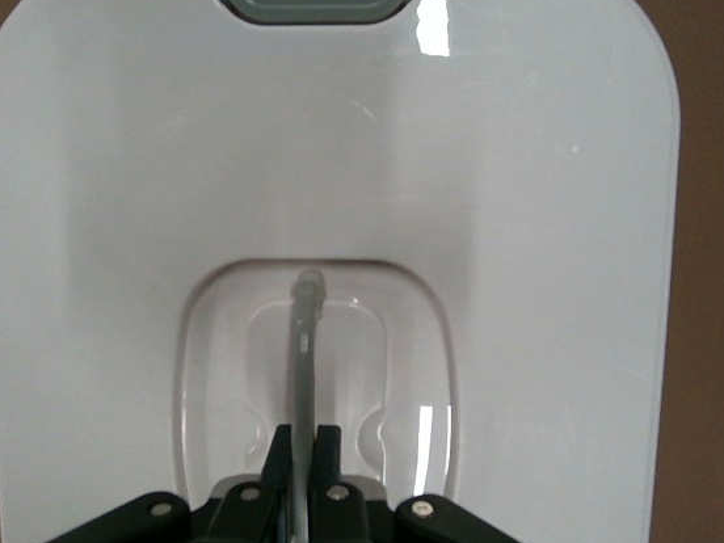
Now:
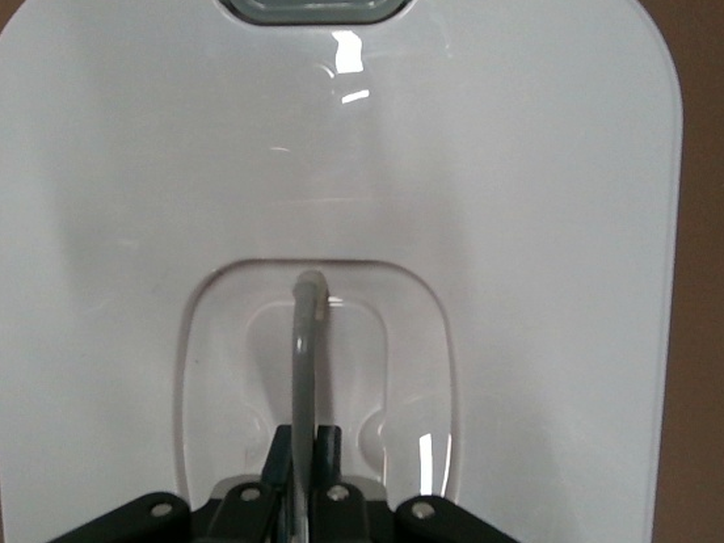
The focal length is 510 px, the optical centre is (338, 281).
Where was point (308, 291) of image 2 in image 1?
moved
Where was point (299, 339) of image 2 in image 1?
moved
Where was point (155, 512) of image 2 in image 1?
on the gripper
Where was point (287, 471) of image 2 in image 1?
on the gripper
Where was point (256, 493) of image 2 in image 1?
on the gripper
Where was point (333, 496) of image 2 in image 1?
on the gripper
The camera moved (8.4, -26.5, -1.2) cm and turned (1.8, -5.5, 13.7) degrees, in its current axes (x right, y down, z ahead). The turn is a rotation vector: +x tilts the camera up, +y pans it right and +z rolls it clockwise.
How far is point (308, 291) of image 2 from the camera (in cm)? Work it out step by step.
Match in image 1: it moved, so can't triangulate
Depth by eye: about 16.2 cm
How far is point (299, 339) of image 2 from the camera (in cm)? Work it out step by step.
Match in image 1: it moved, so can't triangulate
Depth by eye: about 15.4 cm
